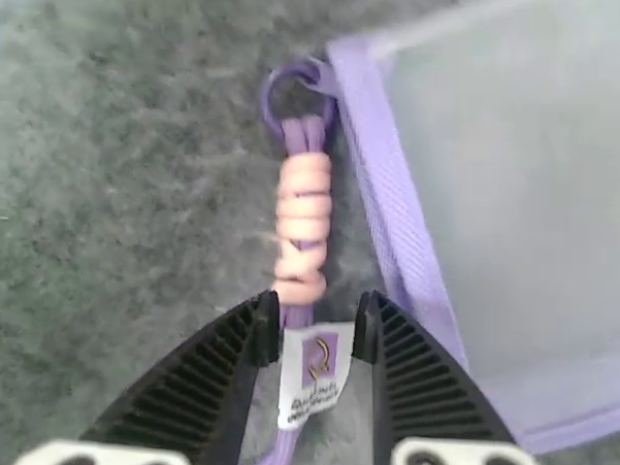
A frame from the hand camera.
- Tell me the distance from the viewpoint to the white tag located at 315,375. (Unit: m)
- Maybe 0.138 m.
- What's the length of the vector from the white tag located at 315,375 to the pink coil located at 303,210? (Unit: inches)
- Close to 2.0 in.
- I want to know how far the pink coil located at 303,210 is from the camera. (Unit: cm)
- Estimated at 12.4 cm.
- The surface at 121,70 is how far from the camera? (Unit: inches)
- Looks like 5.5 in.
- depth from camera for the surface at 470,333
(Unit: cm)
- It's about 14.7 cm away.
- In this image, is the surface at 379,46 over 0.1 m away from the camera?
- Yes.
